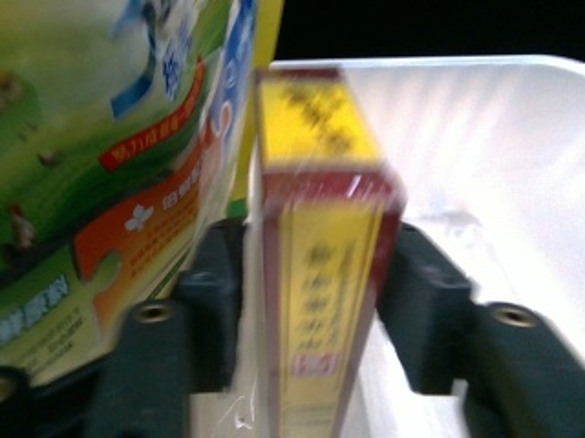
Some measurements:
Let me know the depth of the spot at column 167, row 276.
3.5 inches from the camera.
What's the distance from my viewpoint to the spot at column 512, row 192?
That's 8.0 inches.
At what distance from the camera does the spot at column 15, row 271 appear?
2.2 inches.
Which lies at the greater depth: the green-and-yellow spouted pouch at column 39, row 156 or the spot at column 556, row 285?
That's the spot at column 556, row 285.
What is the depth value of the spot at column 214, row 86?
Roughly 3.2 inches.
